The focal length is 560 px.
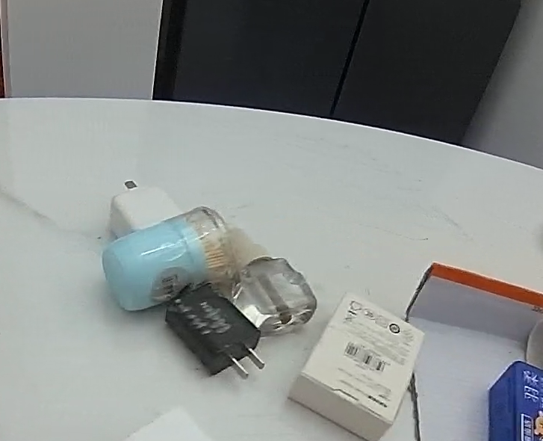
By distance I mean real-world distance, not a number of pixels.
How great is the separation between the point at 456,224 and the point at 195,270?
0.27 m

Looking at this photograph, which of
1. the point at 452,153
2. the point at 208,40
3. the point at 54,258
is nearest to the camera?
the point at 54,258

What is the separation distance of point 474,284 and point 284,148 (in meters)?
0.22

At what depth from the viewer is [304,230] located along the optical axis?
1.370ft

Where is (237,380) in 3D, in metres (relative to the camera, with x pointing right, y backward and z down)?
(-0.018, -0.304, 0.089)

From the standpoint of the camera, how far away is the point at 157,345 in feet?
1.01

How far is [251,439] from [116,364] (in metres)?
0.09

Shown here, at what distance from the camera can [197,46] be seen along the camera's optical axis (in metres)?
1.25

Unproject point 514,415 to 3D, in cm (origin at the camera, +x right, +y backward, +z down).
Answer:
(14.7, -29.4, 10.6)

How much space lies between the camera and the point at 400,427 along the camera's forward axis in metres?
0.31

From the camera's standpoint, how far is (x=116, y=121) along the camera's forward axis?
477 mm

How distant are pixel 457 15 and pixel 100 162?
113.7 cm

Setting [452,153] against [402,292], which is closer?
[402,292]

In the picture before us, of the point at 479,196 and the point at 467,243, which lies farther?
the point at 479,196

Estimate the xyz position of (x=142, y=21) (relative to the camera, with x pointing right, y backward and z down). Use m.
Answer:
(-0.265, -1.163, -0.449)

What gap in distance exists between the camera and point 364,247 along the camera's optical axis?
42.2cm

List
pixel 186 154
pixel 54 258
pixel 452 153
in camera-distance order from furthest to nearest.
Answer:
pixel 452 153, pixel 186 154, pixel 54 258

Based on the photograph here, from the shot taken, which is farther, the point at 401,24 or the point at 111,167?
the point at 401,24

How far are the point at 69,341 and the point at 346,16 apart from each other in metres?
1.14

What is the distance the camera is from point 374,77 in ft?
4.50

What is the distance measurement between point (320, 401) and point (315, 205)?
0.19 meters

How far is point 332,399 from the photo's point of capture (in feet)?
0.94

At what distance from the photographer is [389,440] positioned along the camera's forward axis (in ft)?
0.97
